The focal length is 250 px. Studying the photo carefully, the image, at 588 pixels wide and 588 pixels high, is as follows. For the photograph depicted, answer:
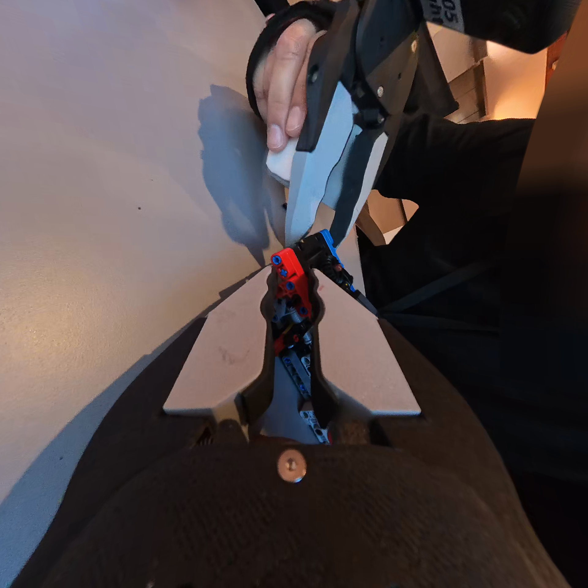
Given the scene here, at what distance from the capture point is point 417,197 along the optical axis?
0.413 meters

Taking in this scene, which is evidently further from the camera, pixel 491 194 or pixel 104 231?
pixel 491 194

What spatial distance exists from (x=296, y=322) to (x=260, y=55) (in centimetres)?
19.0

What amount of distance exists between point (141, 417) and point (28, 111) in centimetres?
13.6

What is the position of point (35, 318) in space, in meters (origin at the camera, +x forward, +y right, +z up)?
(0.087, -0.091, -0.009)

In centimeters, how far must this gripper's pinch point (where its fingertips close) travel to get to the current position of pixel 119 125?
12.3

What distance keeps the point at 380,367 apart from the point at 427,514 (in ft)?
0.118

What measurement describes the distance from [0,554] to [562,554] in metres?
0.366

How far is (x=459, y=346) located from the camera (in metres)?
0.297

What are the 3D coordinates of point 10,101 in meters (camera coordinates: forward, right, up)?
(0.100, -0.115, 0.078)

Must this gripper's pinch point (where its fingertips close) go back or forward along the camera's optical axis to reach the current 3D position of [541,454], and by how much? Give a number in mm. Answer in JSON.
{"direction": "forward", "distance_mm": 94}

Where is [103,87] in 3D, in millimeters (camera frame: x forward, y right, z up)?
(134, -103, 112)

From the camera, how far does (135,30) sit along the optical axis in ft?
0.540

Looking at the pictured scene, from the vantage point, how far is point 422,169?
1.258 feet

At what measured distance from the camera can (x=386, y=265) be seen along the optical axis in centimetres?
39.4

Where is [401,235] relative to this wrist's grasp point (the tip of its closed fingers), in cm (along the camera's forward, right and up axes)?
(24.6, 17.5, 8.0)

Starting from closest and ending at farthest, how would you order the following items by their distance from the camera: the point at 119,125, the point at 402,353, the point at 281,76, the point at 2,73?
the point at 402,353
the point at 2,73
the point at 119,125
the point at 281,76

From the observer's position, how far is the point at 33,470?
0.076 meters

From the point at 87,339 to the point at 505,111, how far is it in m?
6.799

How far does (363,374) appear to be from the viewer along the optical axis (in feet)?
0.240

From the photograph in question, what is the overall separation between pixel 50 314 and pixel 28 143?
72mm

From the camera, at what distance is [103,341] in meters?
0.100

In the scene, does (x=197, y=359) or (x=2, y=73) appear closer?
(x=197, y=359)

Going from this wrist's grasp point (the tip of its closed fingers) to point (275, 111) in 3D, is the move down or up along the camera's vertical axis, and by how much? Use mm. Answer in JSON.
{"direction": "up", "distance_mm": 110}

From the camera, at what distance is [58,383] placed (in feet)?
0.283

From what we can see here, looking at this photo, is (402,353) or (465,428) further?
(402,353)

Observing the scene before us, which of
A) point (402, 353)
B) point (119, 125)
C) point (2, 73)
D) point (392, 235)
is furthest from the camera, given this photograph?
point (392, 235)
